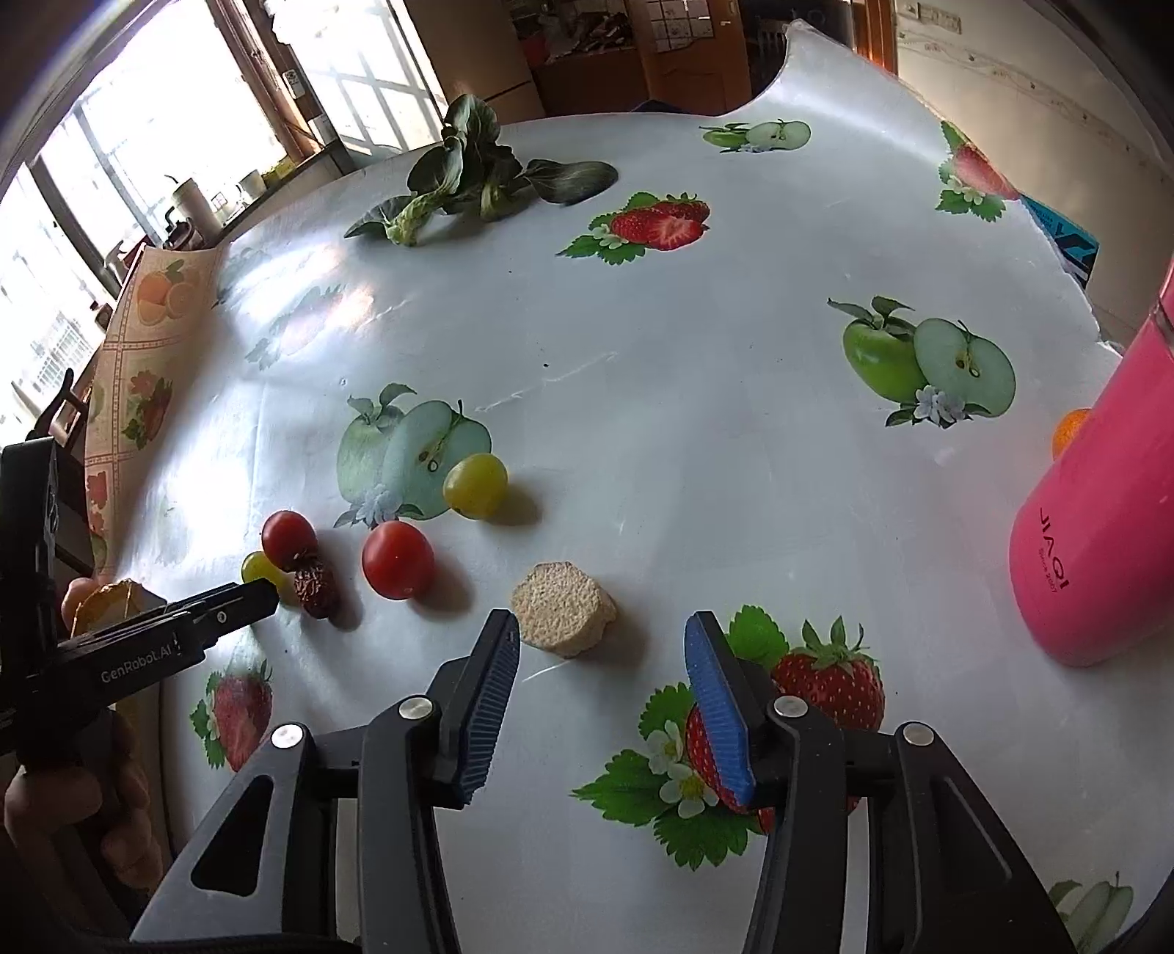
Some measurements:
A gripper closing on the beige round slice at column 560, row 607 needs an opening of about 3cm.
